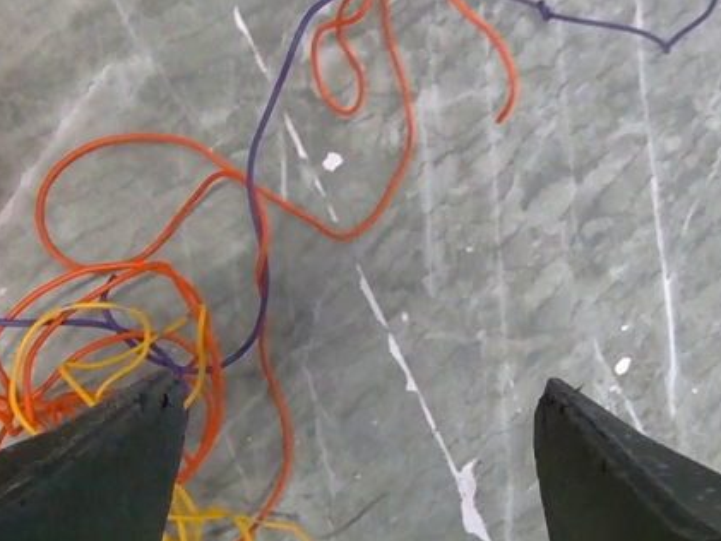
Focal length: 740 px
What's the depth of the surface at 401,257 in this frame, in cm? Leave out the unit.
27.0
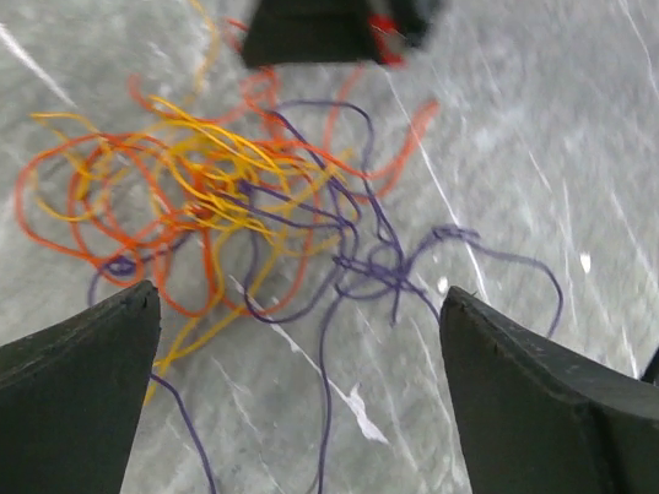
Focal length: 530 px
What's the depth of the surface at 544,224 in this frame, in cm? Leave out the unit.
33.4
